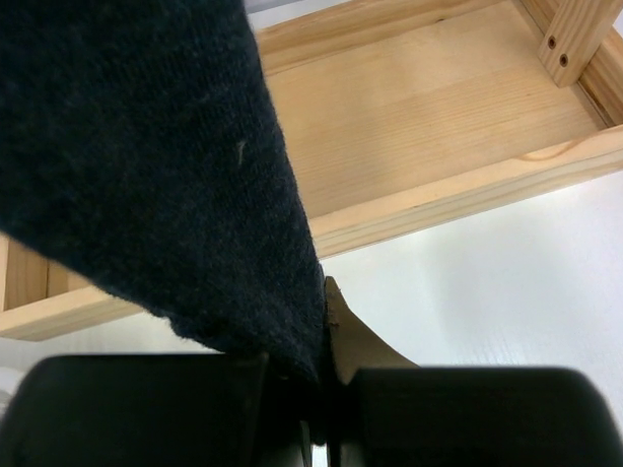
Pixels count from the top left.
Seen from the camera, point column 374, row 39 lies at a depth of 42.5 centimeters.
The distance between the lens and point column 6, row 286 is 33.4 centimeters.
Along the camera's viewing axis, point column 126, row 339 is 34.9 centimeters out.
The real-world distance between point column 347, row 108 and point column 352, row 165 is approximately 6.9 centimeters.
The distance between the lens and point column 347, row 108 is 40.1 centimeters.
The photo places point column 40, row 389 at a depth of 3.4 centimeters.
